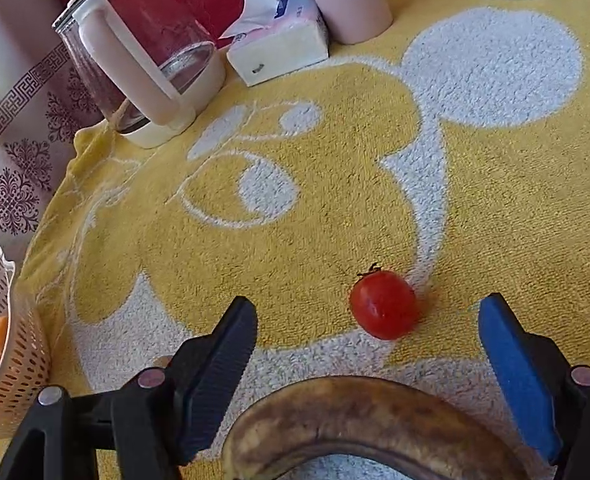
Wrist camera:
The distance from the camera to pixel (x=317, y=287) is 0.191 metres.
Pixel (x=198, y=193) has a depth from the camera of 0.284 metres.
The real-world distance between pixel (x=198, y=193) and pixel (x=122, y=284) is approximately 0.096 metres.
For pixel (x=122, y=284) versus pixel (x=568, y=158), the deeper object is pixel (x=122, y=284).
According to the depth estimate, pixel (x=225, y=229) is 0.254 metres from the camera.
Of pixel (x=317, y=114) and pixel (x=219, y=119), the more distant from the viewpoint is pixel (x=219, y=119).
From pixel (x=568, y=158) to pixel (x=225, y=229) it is 0.212 metres.
